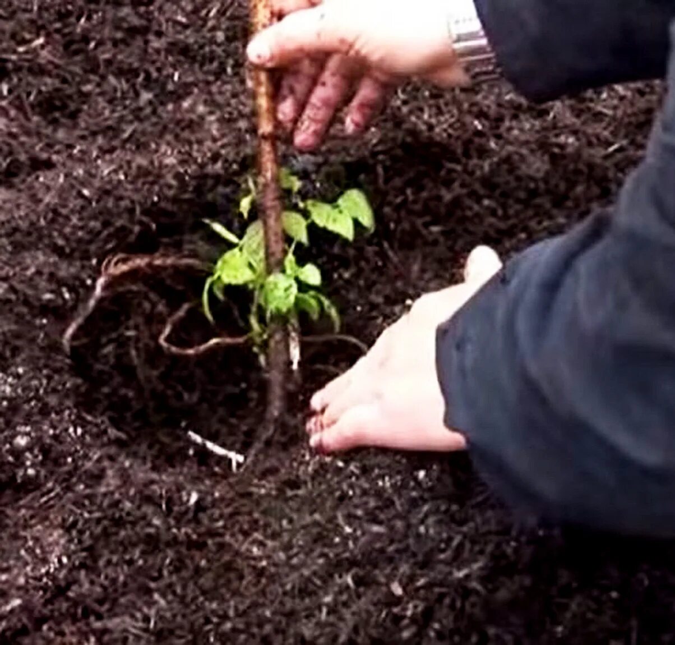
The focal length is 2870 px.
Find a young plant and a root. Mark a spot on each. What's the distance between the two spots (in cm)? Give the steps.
Young plant: at (294, 273), depth: about 174.7 cm
Root: at (122, 271), depth: about 177.8 cm
Gap across the image: about 10.7 cm
Depth gap = 177.8 - 174.7 = 3.1 cm
Distance = sqrt(gap across the image^2 + depth gap^2) = sqrt(10.7^2 + 3.1^2) = 11.1 cm
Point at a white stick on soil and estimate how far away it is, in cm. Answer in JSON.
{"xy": [217, 450], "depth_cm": 172.1}
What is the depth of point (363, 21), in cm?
167.8
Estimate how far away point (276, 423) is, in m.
1.723
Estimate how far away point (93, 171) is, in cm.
185.6
